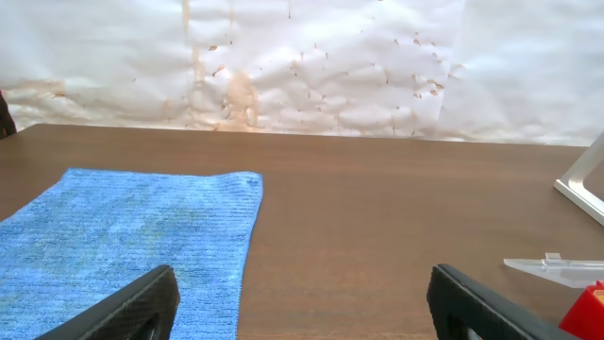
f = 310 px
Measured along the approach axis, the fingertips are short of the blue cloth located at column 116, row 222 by 21.7cm.
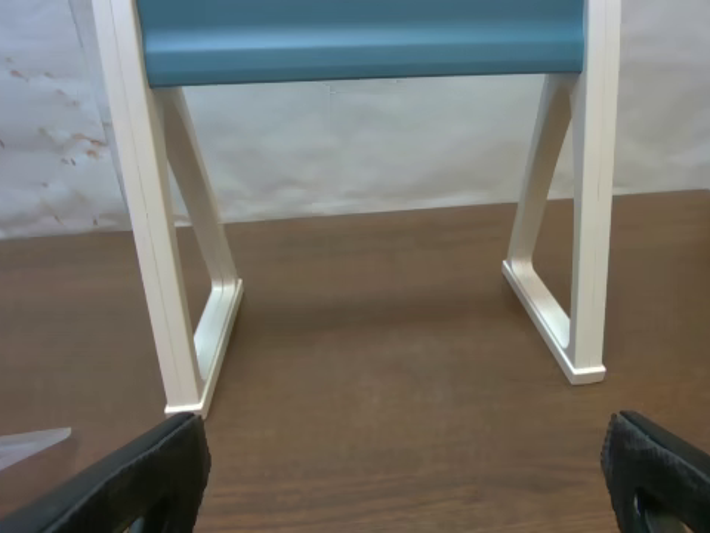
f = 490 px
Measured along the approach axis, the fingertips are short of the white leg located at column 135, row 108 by 20.7cm.
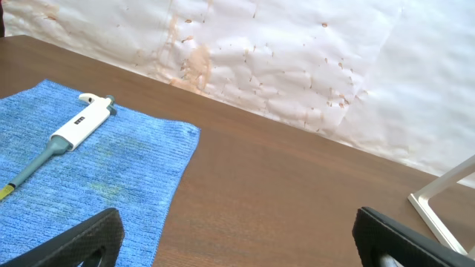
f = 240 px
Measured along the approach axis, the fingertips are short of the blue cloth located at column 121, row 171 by 18.3cm.
